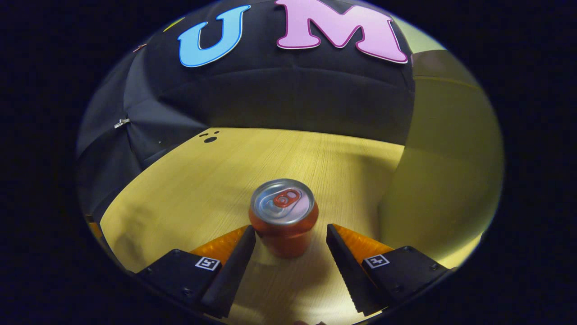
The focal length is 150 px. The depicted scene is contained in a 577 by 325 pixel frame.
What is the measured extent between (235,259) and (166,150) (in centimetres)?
86.8

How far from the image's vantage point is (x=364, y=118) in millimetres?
396

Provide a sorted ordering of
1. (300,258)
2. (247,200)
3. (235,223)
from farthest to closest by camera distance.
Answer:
(247,200) → (235,223) → (300,258)

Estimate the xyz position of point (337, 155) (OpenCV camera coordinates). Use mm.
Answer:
(137, -40, 386)

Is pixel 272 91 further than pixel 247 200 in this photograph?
Yes

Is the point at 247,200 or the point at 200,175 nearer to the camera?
the point at 247,200

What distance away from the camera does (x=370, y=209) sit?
22.5cm

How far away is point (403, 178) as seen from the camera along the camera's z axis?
0.491 ft

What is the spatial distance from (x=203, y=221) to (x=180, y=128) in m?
0.65

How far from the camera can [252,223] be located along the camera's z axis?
4.42 inches

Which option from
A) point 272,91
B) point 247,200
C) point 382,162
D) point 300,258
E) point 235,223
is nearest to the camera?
point 300,258

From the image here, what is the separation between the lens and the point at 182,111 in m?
0.52

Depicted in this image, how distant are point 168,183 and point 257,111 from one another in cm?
40.4

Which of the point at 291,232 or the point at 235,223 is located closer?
the point at 291,232

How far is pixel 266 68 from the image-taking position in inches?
12.91

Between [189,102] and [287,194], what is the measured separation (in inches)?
26.23

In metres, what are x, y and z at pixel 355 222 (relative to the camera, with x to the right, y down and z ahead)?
(0.112, 0.104, 0.206)

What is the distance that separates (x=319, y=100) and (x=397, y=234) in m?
0.42

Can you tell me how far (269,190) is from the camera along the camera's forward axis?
0.12m

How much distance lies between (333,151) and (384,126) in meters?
0.22

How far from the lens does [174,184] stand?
29.1 centimetres

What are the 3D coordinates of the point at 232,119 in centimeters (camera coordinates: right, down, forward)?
(-23.9, -23.0, 55.4)

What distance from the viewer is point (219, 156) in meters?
0.40
